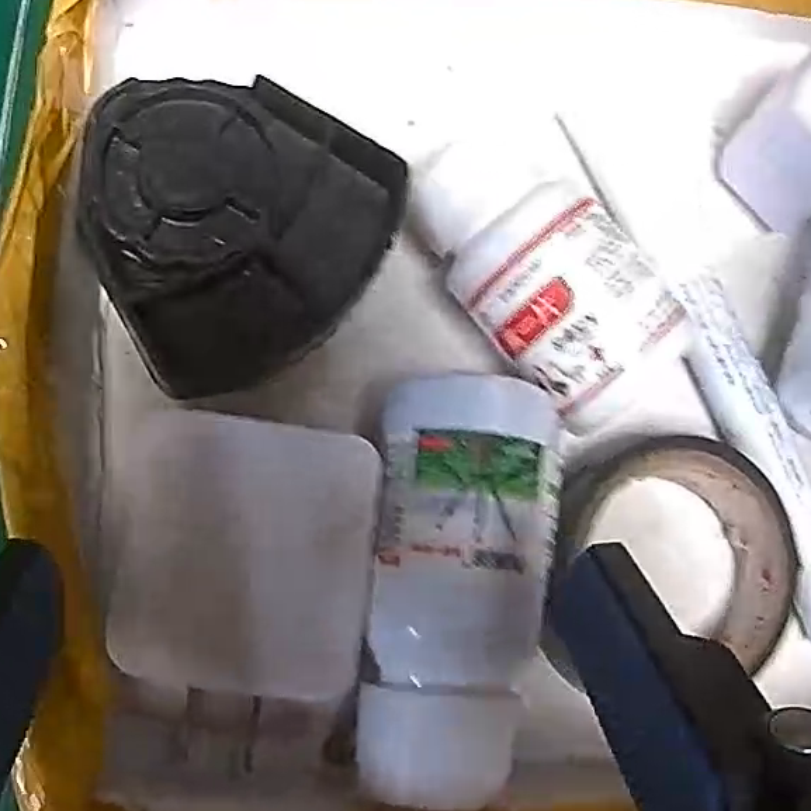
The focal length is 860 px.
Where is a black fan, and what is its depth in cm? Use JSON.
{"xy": [228, 239], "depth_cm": 16.1}
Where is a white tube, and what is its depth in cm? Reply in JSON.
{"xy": [734, 380], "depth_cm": 17.8}
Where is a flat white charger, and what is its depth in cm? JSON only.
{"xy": [243, 551], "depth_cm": 14.8}
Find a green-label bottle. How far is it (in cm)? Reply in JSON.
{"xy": [453, 551], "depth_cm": 14.3}
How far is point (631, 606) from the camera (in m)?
0.094
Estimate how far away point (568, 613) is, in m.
0.109
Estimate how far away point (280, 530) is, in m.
0.149
